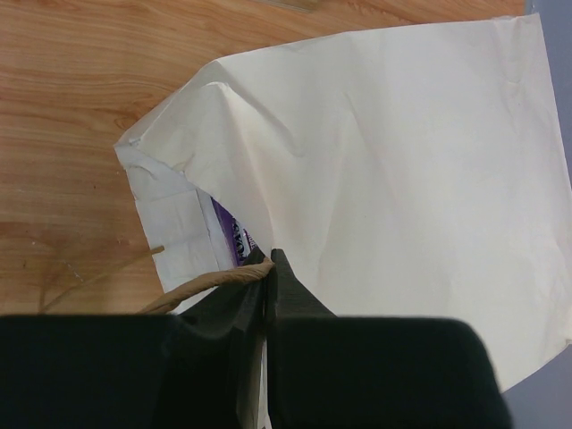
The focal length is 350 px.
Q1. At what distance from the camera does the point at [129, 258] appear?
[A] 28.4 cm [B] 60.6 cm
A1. A

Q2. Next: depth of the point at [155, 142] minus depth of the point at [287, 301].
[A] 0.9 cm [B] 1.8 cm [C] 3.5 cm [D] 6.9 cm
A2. D

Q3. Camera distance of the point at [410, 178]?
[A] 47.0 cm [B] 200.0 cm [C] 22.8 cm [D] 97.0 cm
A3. C

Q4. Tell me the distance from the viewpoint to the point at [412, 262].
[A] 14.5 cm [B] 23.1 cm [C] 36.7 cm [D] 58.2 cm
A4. B

